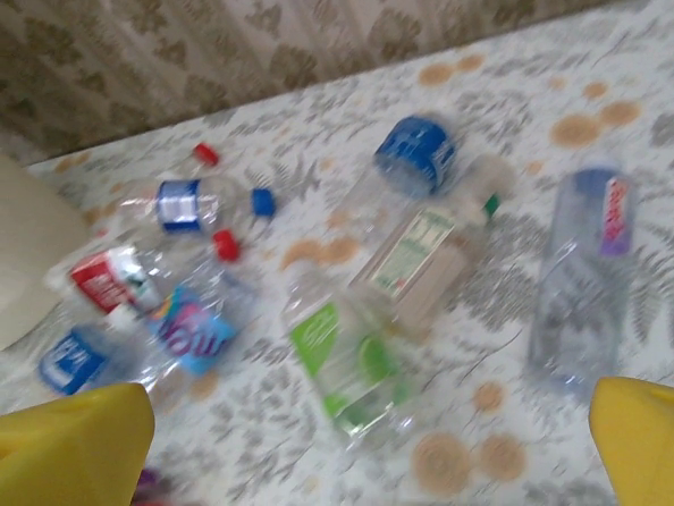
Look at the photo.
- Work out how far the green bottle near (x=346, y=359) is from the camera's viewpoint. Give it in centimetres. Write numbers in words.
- thirty centimetres
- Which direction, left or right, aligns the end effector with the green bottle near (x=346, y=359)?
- left
